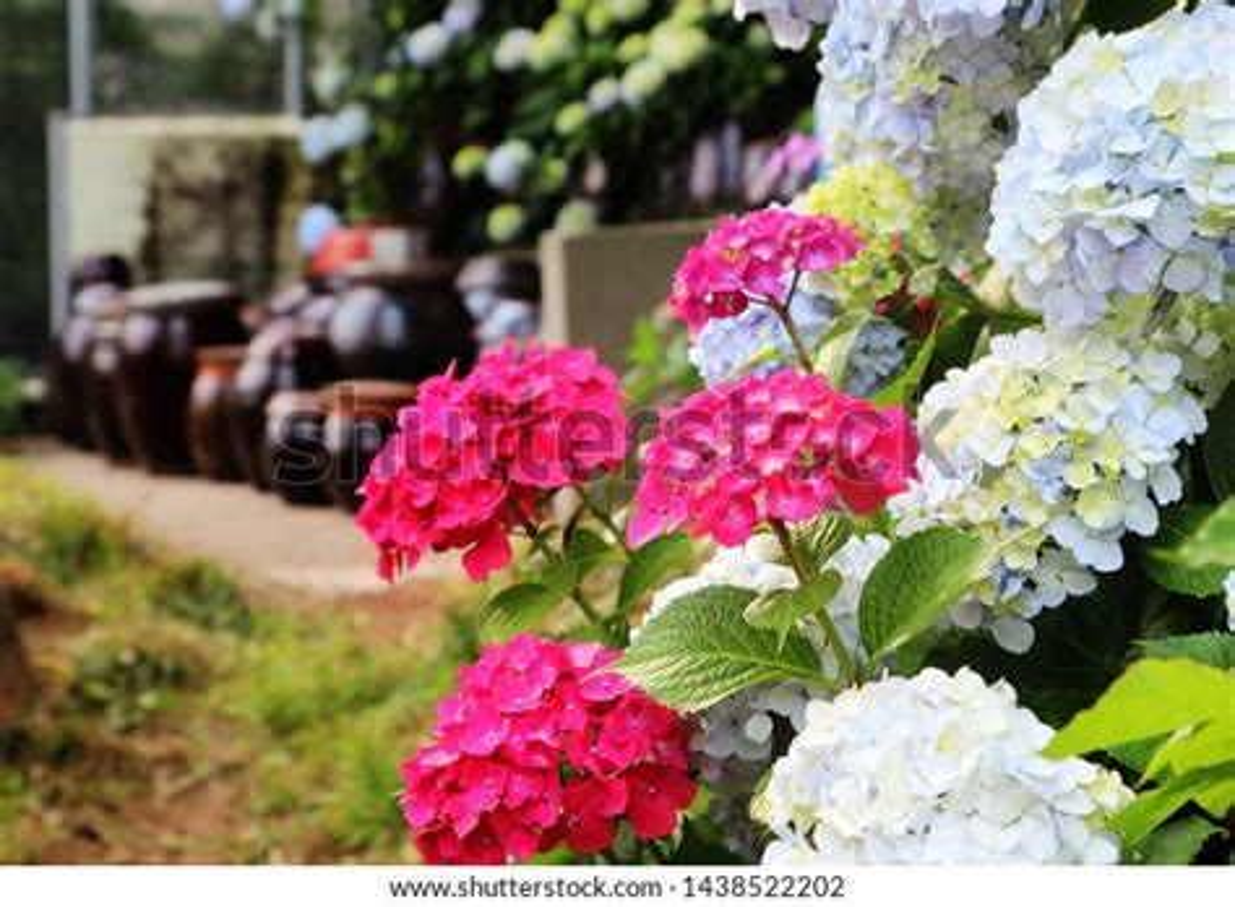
Input: Measure how far the hydrangea flower cluster @ column 934, row 783 and the pale blue hydrangea flower @ column 1051, row 465 are from each other. (in m)
Output: approx. 0.21 m
Input: Along its longest axis, how long is the hydrangea flower cluster @ column 934, row 783? (in m)
Output: approx. 0.18 m
Input: Not the length, the width: how wide is the pale blue hydrangea flower @ column 1051, row 465? (in m)
Output: approx. 0.18 m
